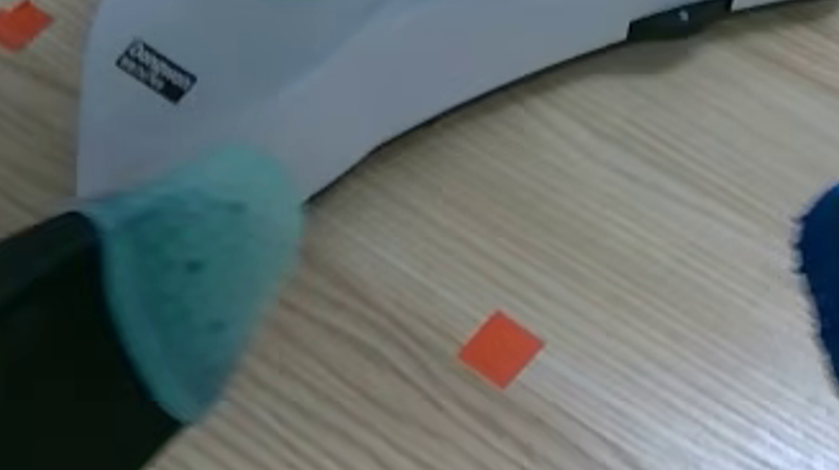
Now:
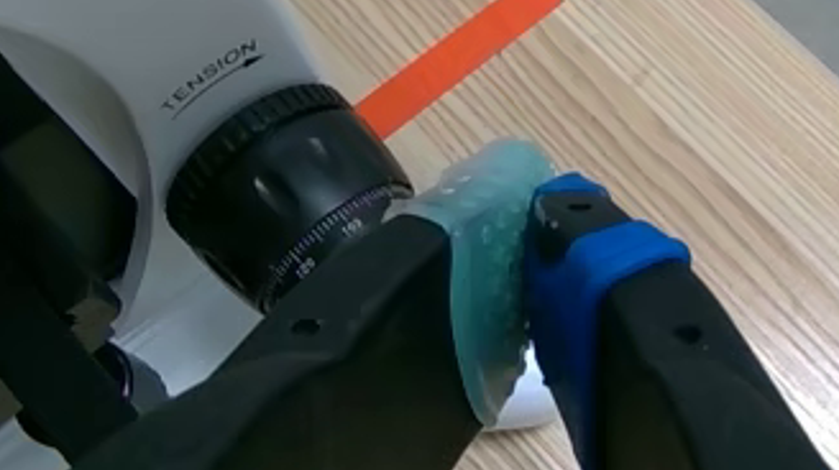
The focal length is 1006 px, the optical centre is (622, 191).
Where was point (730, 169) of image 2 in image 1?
out of view
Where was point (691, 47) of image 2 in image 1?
out of view
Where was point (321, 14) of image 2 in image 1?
out of view
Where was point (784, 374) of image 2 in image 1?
out of view
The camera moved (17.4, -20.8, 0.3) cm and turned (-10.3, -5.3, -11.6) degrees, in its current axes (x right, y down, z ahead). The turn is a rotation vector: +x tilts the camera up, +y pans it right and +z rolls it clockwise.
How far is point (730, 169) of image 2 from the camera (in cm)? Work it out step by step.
In image 1: out of view, so can't triangulate
Depth ≈ 41.9 cm
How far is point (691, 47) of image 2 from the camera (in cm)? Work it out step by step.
In image 1: out of view, so can't triangulate
Depth ≈ 43.8 cm
